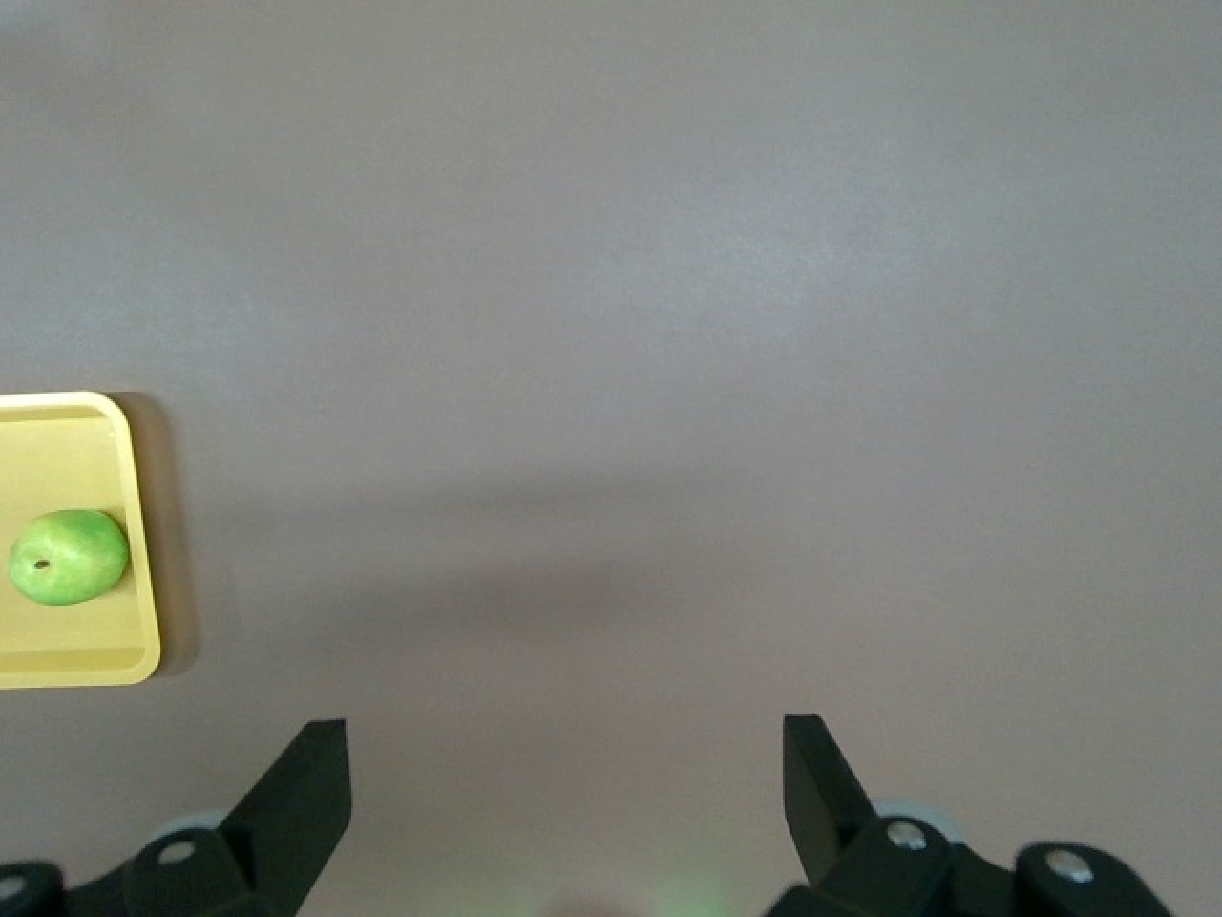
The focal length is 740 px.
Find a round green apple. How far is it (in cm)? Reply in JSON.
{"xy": [69, 554], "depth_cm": 60.0}
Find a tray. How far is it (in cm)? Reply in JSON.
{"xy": [65, 440], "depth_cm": 65.5}
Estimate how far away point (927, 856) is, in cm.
9.9
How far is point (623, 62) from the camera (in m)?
0.586
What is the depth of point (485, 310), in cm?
62.2
